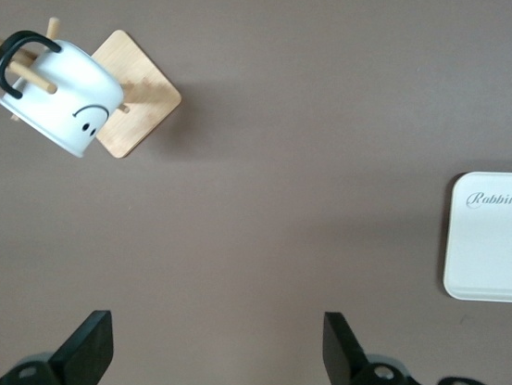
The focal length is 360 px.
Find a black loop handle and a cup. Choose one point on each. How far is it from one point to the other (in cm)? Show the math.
Black loop handle: at (10, 46), depth ≈ 30.9 cm
Cup: at (69, 116), depth ≈ 34.0 cm
Offset in the image plane ≈ 6.6 cm
Depth offset = 34.0 − 30.9 = 3.1 cm
Total distance = √(offset in the image plane² + depth offset²) = √(6.6² + 3.1²) = 7.3 cm
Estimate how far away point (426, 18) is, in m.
0.574
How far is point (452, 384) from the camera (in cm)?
9.8
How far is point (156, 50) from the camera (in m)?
0.615
